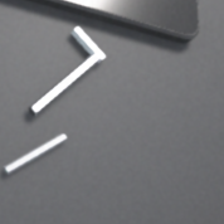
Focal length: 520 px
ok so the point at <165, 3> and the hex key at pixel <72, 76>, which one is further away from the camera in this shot the point at <165, 3>
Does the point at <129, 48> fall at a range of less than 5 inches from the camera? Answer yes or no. no
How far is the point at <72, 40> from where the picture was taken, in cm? 27.6 centimeters
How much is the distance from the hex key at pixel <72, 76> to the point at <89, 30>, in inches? 1.4 inches
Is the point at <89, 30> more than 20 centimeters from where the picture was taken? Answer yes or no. yes
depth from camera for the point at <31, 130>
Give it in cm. 24.5 centimeters
